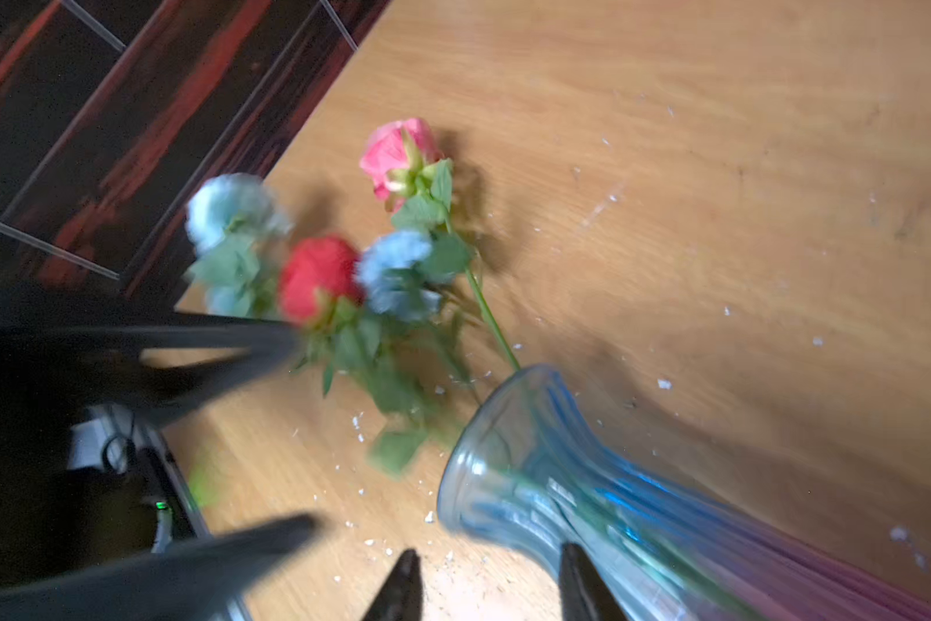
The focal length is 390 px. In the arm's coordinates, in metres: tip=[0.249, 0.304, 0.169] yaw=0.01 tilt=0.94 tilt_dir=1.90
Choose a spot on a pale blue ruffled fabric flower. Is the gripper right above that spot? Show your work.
Pale blue ruffled fabric flower: at (402, 248)
Spot straight below the gripper: (588, 546)
Error right in the image: about -0.102 m
Error up in the image: about 0.182 m
Image right, in the arm's axes = (cos(yaw), sin(yaw)) = (cos(0.01), sin(0.01)) = (1.000, 0.010)
Image up, in the arm's axes = (-sin(yaw), cos(yaw)) = (-0.010, 1.000)
Move = error right * image right + error up * image up = -0.102 * (1.000, 0.010) + 0.182 * (-0.010, 1.000) = (-0.104, 0.181) m
New position = tip + move = (0.249, 0.304) + (-0.104, 0.181) = (0.145, 0.485) m
Distance to move = sqrt((-0.104)^2 + 0.181^2) = 0.209 m
Lined up (within 0.02 m)? 0.209 >= 0.02, so no
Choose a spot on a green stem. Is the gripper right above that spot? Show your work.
Green stem: at (476, 286)
Spot straight below the gripper: (588, 546)
Error right in the image: about -0.070 m
Error up in the image: about 0.179 m
Image right, in the arm's axes = (cos(yaw), sin(yaw)) = (cos(0.01), sin(0.01)) = (1.000, 0.010)
Image up, in the arm's axes = (-sin(yaw), cos(yaw)) = (-0.010, 1.000)
Move = error right * image right + error up * image up = -0.070 * (1.000, 0.010) + 0.179 * (-0.010, 1.000) = (-0.072, 0.178) m
New position = tip + move = (0.249, 0.304) + (-0.072, 0.178) = (0.177, 0.482) m
Distance to move = sqrt((-0.072)^2 + 0.178^2) = 0.192 m
Lined up (within 0.02 m)? 0.192 >= 0.02, so no
